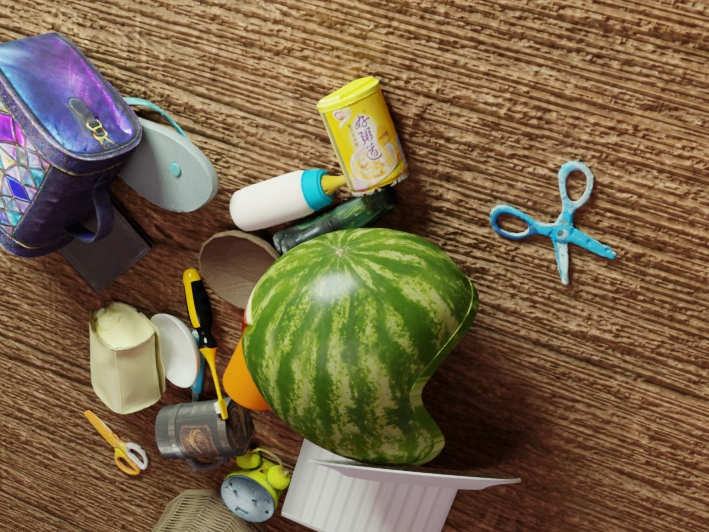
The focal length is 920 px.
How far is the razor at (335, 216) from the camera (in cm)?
101.7
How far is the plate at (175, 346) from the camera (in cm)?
121.1
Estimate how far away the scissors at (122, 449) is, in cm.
137.8
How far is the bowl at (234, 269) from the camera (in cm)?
110.3
